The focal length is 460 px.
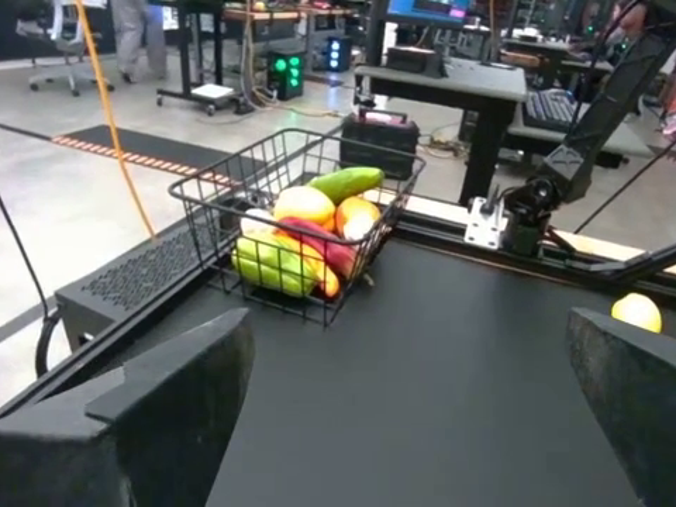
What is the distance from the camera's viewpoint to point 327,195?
646mm

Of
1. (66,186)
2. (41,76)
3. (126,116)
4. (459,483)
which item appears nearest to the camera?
(459,483)

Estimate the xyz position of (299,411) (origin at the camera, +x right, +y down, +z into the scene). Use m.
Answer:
(-0.033, 0.139, 0.401)

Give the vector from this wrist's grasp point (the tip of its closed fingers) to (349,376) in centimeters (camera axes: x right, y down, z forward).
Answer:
(-0.6, 9.9, 33.2)

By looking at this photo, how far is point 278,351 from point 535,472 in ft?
0.849

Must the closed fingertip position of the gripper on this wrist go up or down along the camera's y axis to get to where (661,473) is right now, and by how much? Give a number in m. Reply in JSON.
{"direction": "down", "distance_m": 0.018}

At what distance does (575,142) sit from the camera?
0.549 meters

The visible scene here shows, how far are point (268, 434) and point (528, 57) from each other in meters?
3.415

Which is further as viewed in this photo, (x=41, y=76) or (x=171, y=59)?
(x=171, y=59)

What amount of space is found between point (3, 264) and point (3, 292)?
22.9 centimetres

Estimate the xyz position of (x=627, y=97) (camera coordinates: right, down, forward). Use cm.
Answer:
(33.0, -17.8, 49.7)

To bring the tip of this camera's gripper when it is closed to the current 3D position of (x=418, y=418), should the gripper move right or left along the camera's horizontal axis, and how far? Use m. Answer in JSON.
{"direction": "right", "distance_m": 0.055}

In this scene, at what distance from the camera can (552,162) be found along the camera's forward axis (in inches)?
22.35

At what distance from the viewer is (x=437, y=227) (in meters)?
0.713

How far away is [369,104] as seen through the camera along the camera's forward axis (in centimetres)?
131.9

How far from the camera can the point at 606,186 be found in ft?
11.596

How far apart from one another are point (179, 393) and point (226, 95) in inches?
180.17

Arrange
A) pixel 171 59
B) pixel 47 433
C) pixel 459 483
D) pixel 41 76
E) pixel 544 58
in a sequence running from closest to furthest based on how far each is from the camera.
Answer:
pixel 47 433
pixel 459 483
pixel 544 58
pixel 41 76
pixel 171 59

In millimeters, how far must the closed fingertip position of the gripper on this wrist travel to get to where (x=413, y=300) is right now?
458

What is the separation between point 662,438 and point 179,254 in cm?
114.4

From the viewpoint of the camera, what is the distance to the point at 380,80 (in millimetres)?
1227

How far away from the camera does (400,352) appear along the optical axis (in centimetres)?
47.6

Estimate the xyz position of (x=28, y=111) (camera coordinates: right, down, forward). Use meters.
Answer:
(-2.459, -1.128, 3.802)

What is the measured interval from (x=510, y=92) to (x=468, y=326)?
84.5 centimetres

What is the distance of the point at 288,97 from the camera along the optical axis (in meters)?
4.942

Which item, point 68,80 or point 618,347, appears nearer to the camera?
point 618,347
